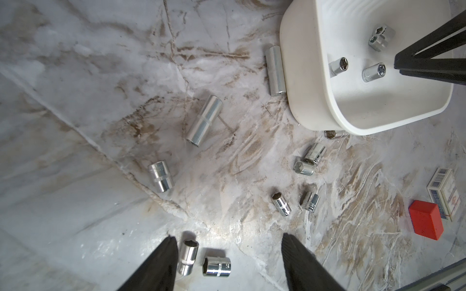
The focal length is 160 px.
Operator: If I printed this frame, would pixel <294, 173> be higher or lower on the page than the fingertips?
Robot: Higher.
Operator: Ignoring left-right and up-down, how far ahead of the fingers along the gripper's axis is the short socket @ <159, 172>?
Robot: 5.6 centimeters.
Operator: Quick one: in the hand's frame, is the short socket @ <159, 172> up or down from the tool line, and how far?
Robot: Up by 0.9 centimeters.
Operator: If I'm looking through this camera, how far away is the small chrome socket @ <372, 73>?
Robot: 23.9 centimeters.
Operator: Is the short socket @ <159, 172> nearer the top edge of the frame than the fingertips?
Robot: Yes.
